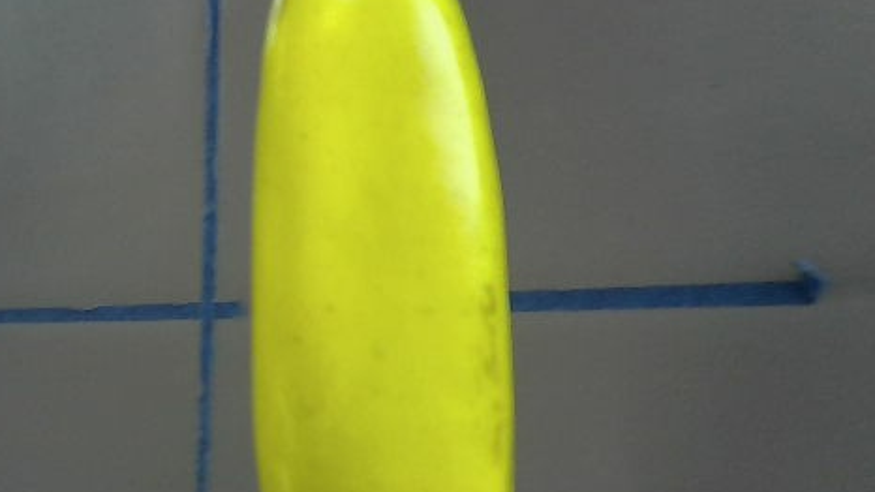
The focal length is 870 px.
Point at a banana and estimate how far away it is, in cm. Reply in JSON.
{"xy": [380, 256], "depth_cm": 11.3}
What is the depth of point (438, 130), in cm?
11.7
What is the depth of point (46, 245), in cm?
58.1
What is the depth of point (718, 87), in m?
0.38
